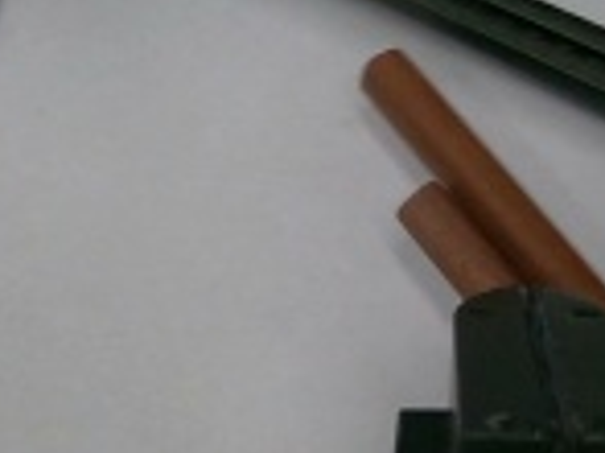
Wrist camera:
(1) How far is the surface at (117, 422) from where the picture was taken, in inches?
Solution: 4.7 in
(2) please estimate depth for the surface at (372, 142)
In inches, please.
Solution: 5.3 in
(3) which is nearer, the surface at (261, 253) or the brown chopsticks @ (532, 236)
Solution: the brown chopsticks @ (532, 236)
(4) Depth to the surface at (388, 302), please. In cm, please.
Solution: 12.0 cm
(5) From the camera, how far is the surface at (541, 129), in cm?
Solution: 12.9 cm
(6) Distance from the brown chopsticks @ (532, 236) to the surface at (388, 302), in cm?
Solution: 2.4 cm
